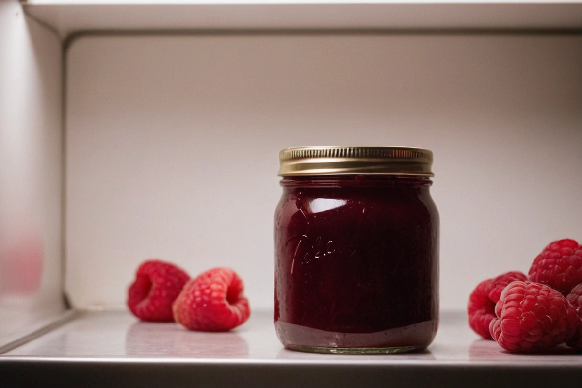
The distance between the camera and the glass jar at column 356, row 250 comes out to 41 centimetres.
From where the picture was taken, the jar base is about 41 centimetres away.
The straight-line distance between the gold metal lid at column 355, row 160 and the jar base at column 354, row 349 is 8 centimetres.
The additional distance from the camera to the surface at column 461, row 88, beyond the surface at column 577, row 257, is 14 centimetres.
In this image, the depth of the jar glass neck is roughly 42 centimetres.
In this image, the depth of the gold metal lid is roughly 41 centimetres.
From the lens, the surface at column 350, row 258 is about 41 centimetres away.
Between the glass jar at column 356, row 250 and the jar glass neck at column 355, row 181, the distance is 3 centimetres.
